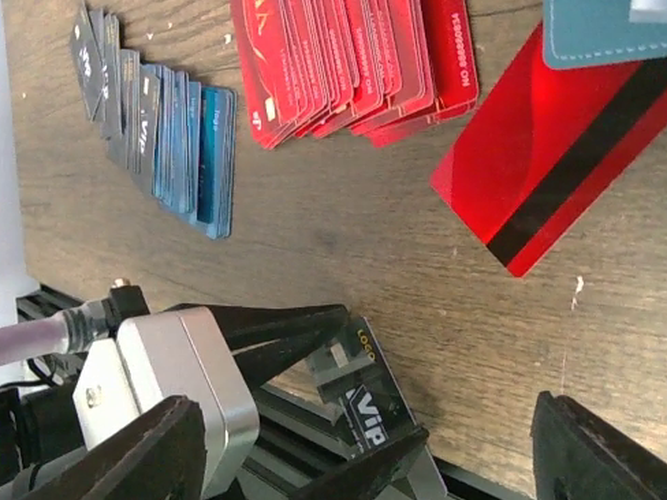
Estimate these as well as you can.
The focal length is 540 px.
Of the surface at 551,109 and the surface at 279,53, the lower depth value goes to the surface at 551,109.
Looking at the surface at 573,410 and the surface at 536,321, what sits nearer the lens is the surface at 573,410.
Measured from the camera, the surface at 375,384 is 10 in away.
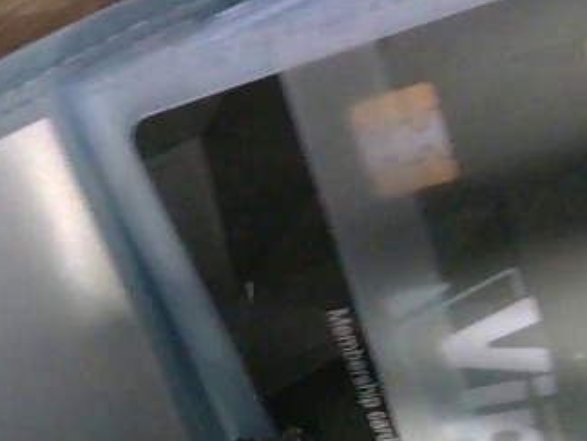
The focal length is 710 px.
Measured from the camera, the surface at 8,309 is 3 in away.
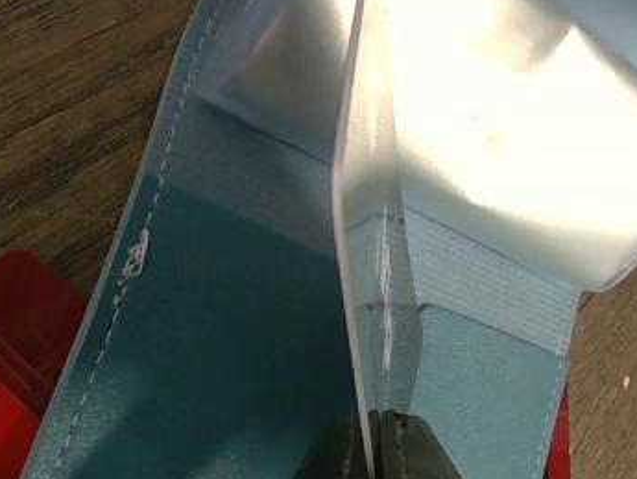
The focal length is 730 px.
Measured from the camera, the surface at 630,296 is 7 in away.
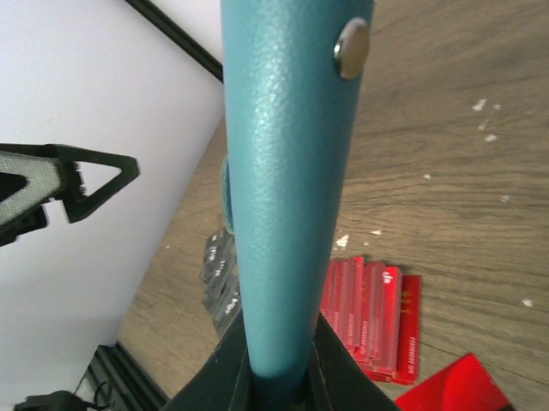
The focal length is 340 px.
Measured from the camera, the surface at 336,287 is 13 in away.
